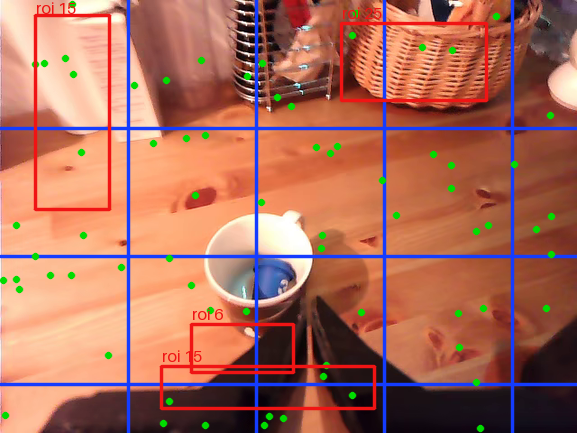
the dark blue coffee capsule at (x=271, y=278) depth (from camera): 13.8 inches
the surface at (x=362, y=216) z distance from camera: 17.2 inches
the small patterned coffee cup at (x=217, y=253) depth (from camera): 12.9 inches
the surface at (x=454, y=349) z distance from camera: 13.6 inches
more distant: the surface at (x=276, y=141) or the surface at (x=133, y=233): the surface at (x=276, y=141)
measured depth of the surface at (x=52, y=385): 13.0 inches
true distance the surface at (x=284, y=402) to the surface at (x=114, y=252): 14.3 inches
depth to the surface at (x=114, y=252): 16.1 inches
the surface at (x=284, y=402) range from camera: 3.5 inches
